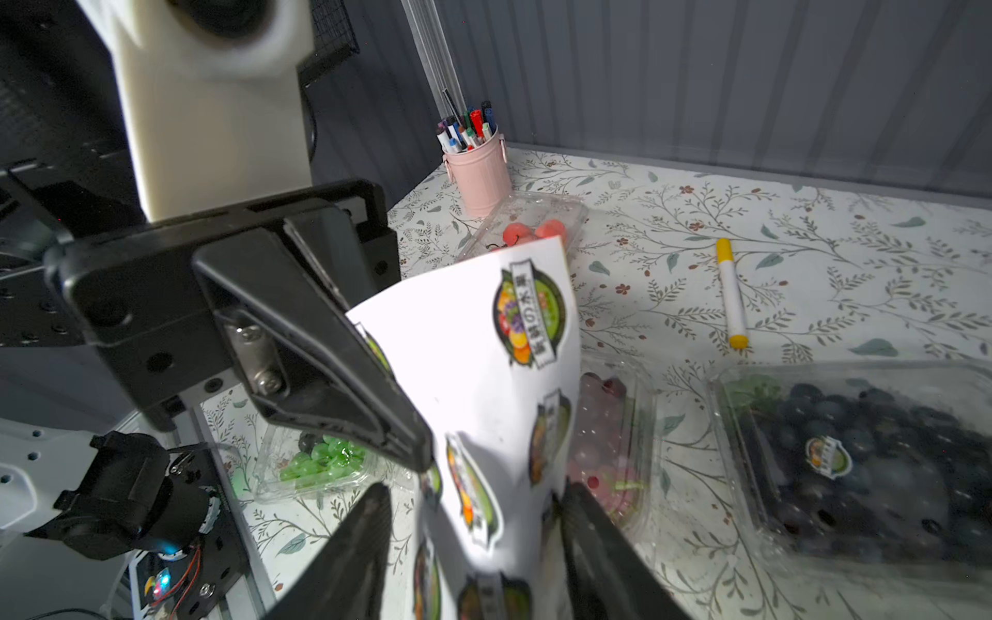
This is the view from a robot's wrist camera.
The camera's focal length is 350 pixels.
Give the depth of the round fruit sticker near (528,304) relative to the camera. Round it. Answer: Around 7 cm
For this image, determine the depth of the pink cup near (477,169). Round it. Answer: Around 55 cm
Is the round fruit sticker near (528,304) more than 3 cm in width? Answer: No
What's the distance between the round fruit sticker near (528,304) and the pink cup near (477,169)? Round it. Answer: Around 52 cm
